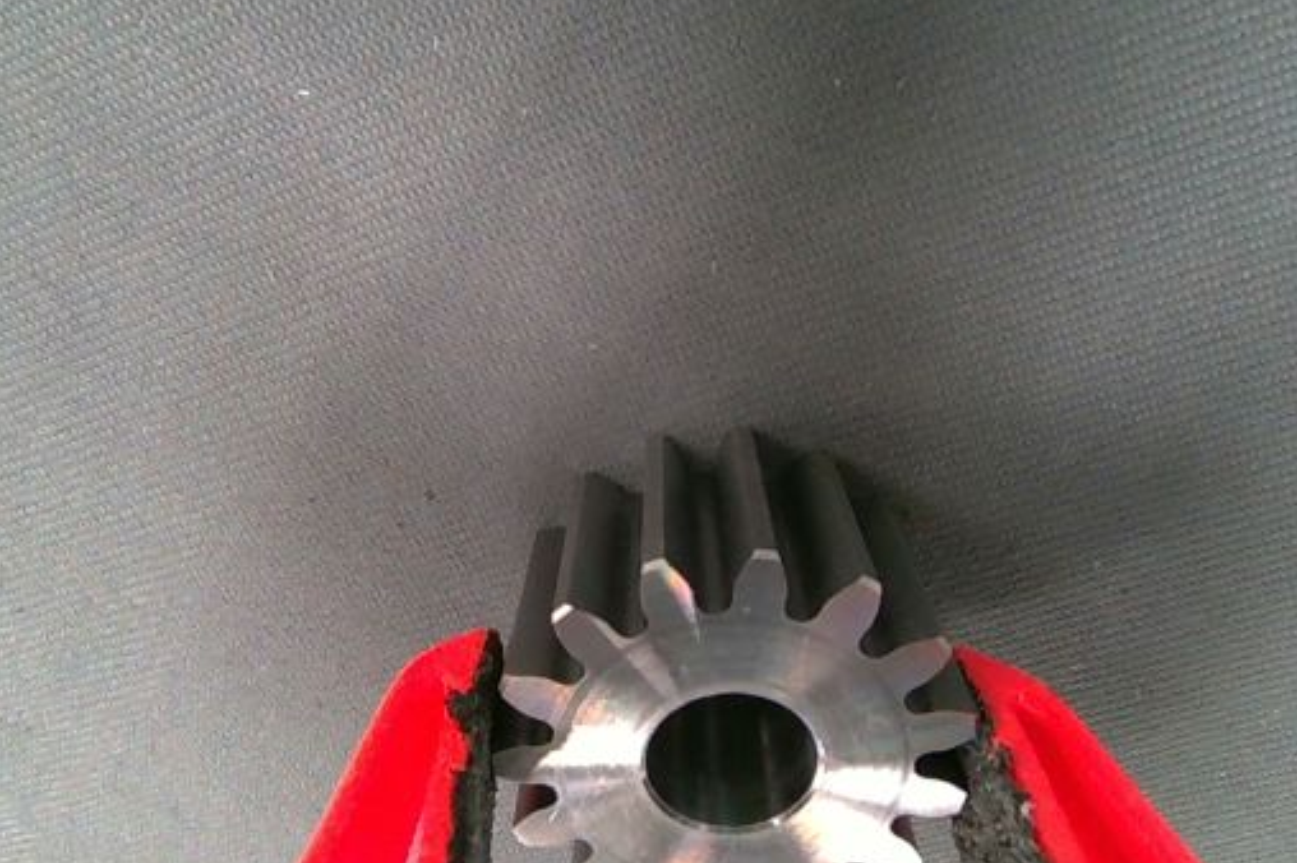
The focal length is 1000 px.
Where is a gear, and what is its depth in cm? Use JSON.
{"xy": [723, 744], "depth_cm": 9.0}
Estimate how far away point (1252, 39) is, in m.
0.081
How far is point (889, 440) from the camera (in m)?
0.097
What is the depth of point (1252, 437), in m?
0.096
